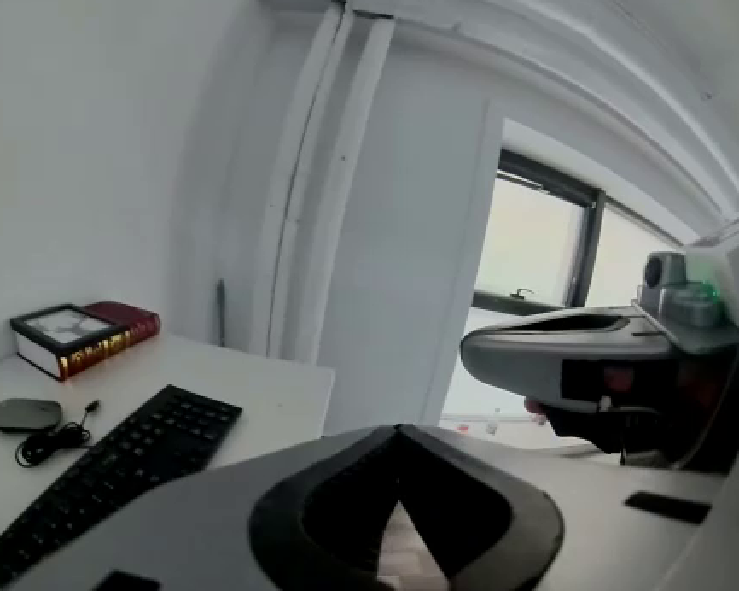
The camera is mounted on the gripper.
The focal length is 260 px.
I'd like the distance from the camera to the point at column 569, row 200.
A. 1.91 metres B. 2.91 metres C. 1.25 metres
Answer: C.
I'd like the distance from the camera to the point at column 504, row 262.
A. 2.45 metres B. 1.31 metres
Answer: B.
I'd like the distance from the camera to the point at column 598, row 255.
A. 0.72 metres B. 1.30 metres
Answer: B.
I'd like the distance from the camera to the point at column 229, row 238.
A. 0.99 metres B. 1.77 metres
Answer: A.
